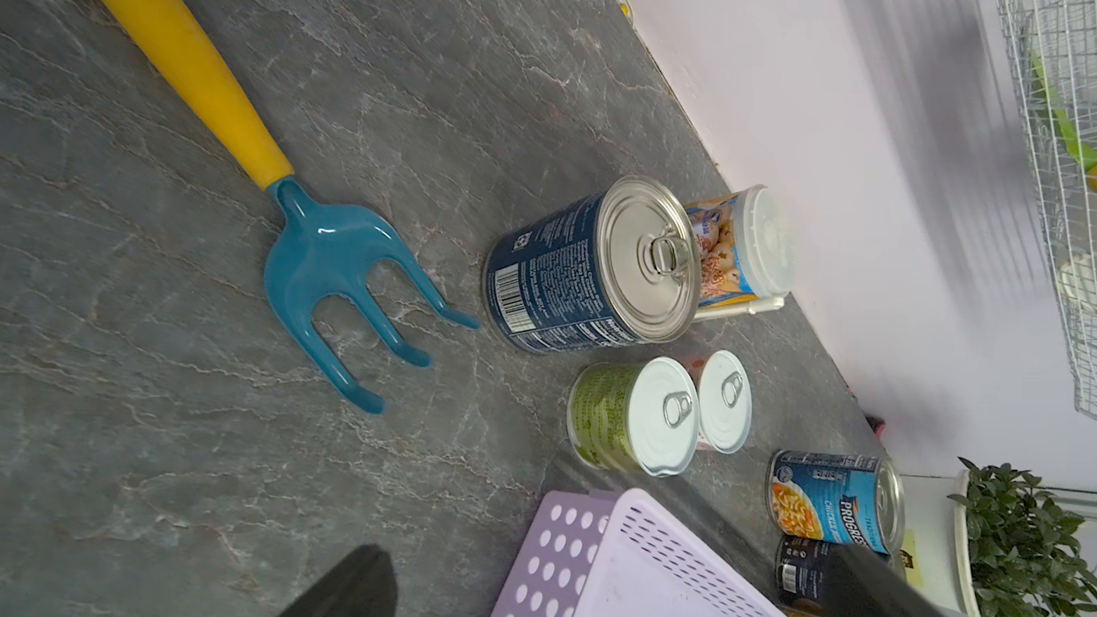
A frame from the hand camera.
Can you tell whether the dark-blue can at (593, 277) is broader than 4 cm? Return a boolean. True
